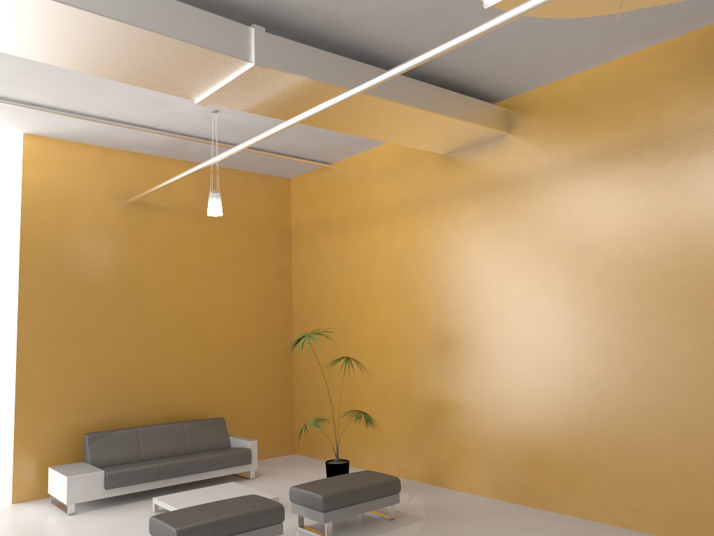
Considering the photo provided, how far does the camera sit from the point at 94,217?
823cm

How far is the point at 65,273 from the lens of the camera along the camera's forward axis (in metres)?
7.92

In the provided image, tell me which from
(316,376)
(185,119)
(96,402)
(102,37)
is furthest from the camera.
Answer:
(316,376)

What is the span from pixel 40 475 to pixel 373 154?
5943 mm

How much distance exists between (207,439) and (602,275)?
554 cm

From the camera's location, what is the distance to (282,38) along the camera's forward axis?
5056 mm

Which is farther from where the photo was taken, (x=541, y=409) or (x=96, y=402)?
(x=96, y=402)

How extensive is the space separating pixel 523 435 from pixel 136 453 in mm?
4738

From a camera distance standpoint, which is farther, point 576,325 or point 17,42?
point 576,325

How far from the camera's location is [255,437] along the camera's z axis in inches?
372

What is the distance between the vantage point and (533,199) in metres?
6.73

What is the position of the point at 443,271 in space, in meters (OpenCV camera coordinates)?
(1.07, 0.04, 7.68)

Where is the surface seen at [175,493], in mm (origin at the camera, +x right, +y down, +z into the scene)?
(-2045, 2540, 6962)

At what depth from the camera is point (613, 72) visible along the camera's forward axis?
20.0ft

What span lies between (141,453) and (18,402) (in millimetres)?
1586

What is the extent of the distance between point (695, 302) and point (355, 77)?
11.8ft

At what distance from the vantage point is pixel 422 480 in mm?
7779

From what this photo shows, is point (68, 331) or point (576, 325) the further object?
point (68, 331)

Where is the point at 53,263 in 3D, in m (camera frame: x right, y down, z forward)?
(-3.85, -0.06, 7.84)

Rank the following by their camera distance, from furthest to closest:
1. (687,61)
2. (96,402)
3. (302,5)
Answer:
(96,402) → (687,61) → (302,5)

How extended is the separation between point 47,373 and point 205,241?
110 inches

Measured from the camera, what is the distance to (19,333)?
296 inches

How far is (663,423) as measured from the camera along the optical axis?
5583 millimetres
